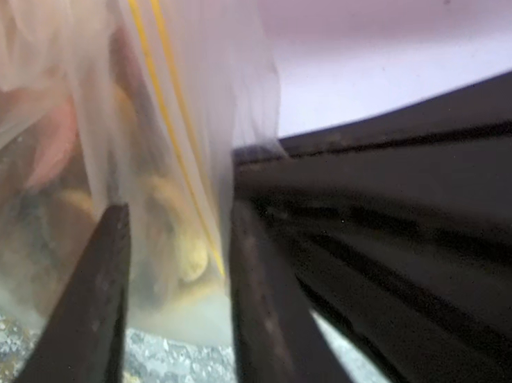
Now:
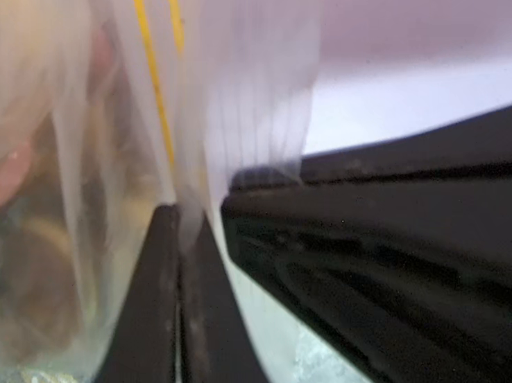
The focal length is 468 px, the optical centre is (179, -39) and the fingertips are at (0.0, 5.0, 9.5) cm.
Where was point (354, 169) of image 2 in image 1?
[335, 141]
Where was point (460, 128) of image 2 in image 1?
[435, 102]
